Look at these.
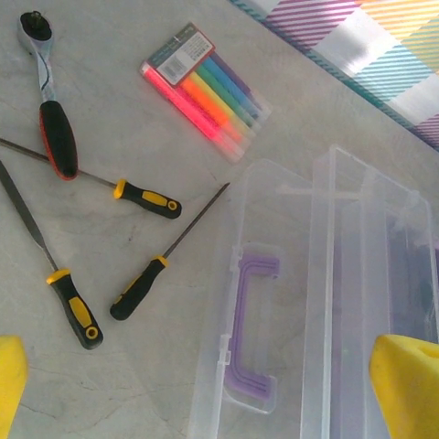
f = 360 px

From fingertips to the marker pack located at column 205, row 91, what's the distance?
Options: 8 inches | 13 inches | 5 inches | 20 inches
13 inches
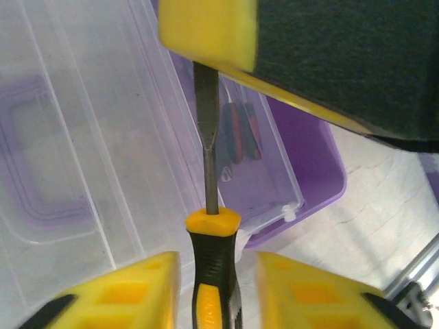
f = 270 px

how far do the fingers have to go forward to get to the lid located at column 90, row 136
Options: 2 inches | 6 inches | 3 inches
6 inches
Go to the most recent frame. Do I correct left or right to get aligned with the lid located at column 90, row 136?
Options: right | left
left
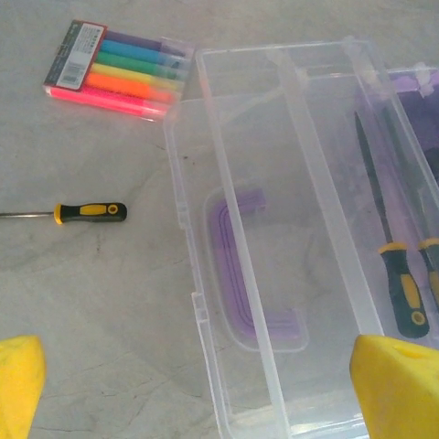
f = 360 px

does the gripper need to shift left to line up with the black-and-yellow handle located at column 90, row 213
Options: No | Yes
Yes
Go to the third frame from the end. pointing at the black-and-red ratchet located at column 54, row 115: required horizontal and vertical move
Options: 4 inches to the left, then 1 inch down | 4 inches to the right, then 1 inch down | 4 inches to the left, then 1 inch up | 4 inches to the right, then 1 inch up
4 inches to the left, then 1 inch up
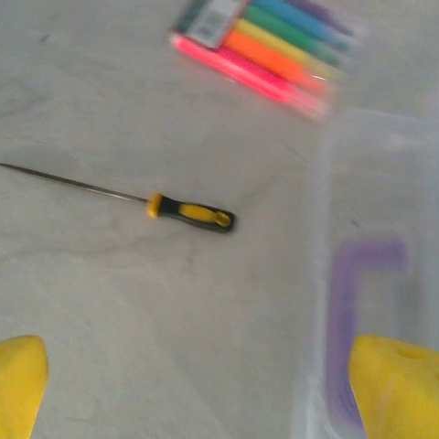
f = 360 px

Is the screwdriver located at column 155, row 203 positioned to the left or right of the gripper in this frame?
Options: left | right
left
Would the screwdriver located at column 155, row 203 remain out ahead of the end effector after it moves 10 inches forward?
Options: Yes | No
No
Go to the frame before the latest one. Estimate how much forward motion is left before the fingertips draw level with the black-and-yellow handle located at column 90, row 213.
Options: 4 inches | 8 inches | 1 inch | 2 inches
8 inches
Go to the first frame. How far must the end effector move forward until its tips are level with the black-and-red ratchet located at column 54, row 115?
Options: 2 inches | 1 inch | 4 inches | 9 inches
9 inches
